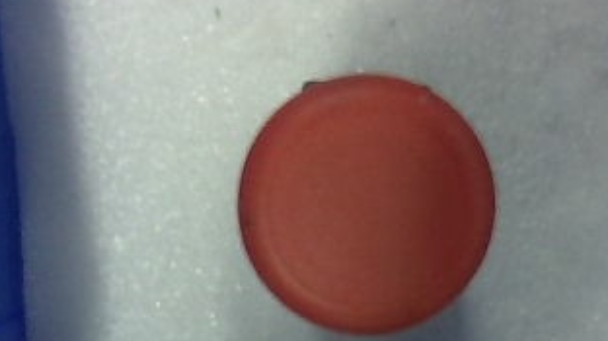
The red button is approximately 39 millimeters in width.
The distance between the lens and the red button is 137 millimeters.
